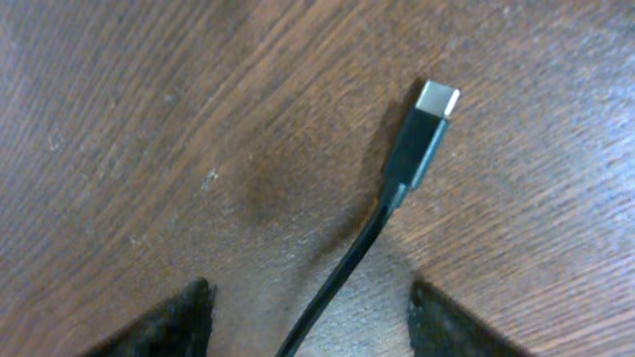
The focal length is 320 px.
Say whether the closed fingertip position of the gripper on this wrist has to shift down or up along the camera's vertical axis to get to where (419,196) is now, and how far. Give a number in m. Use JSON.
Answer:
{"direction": "up", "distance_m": 0.029}

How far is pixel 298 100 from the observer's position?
9.3 centimetres

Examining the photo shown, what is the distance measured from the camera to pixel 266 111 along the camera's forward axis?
3.80 inches

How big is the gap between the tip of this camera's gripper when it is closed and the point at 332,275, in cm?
0.8

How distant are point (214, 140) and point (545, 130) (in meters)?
0.092

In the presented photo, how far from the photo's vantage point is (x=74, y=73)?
0.114m

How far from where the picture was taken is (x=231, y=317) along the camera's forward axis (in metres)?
0.125

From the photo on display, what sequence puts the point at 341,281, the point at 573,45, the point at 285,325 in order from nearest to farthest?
1. the point at 573,45
2. the point at 341,281
3. the point at 285,325

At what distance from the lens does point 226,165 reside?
10.6 cm

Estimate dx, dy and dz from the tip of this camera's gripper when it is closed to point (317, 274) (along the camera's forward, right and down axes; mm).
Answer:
(13, 1, -3)

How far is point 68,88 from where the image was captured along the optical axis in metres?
0.117

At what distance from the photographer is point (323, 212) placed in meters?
0.100

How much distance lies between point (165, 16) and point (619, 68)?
11.8cm

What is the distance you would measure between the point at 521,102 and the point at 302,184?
6.2 centimetres

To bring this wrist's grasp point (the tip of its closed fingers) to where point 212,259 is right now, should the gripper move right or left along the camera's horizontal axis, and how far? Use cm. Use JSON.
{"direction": "left", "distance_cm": 3.8}

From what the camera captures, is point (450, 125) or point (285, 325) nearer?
point (450, 125)

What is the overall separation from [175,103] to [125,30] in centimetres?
2.8

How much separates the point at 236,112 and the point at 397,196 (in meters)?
0.054

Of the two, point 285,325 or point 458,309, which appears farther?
point 285,325

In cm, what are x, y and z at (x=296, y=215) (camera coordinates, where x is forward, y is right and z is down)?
(10.4, -0.6, 1.2)

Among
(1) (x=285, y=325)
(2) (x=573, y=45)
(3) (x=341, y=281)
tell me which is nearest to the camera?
(2) (x=573, y=45)

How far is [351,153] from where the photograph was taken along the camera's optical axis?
9.3cm

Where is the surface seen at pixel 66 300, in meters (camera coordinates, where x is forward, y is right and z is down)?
(0.155, -0.121, 0.060)

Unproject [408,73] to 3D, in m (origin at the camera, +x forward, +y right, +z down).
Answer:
(0.082, 0.024, -0.027)

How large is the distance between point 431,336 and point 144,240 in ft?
0.357

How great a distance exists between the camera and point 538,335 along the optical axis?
0.091 metres
